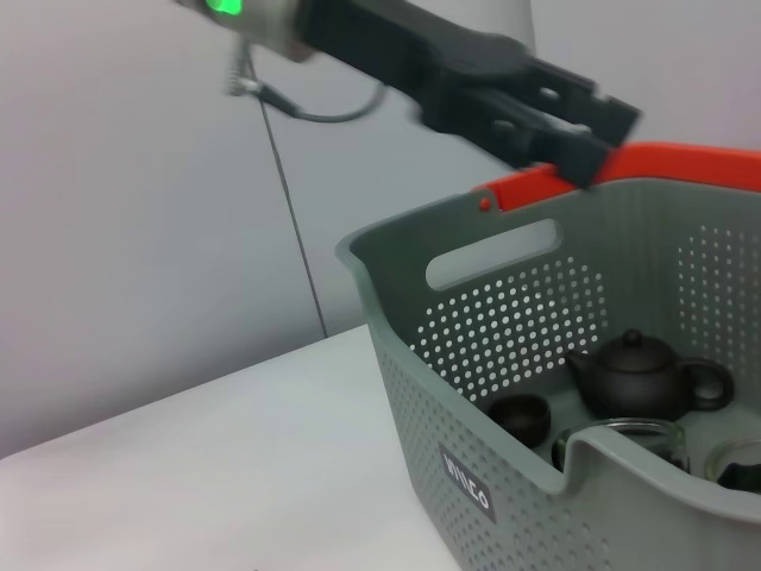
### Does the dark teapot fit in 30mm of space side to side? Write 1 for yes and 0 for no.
0

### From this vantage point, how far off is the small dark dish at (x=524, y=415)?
544mm

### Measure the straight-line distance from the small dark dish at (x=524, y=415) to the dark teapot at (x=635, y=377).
85mm

